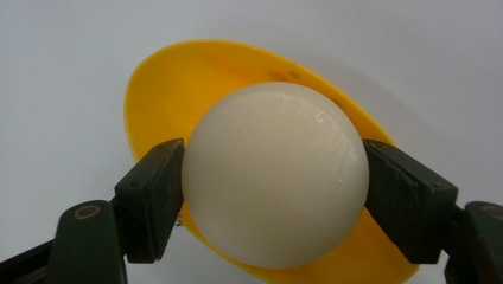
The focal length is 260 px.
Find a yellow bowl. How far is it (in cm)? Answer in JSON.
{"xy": [196, 70], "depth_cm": 11.5}
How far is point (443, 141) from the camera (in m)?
0.137
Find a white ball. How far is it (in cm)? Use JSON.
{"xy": [274, 169], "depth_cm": 8.2}
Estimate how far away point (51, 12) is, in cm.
18.6
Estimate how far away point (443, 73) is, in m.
0.139
